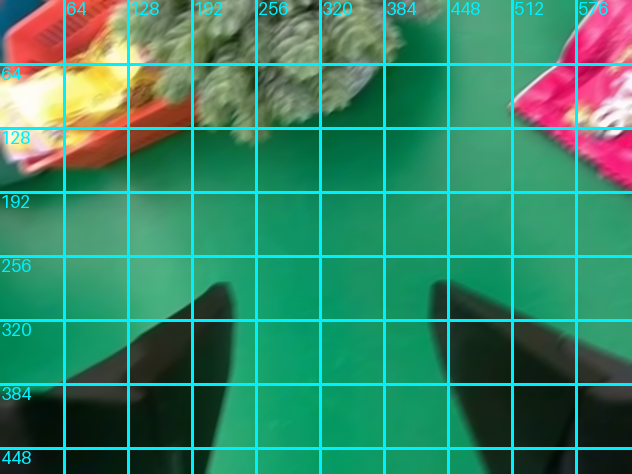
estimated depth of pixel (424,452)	0.237 m
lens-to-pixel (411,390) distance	0.242 m
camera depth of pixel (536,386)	0.069 m
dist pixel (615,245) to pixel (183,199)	0.259 m
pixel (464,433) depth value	0.231 m
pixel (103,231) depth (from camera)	0.329 m
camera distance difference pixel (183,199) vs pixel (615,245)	0.090 m
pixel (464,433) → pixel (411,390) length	0.033 m
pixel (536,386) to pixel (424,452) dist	0.194 m
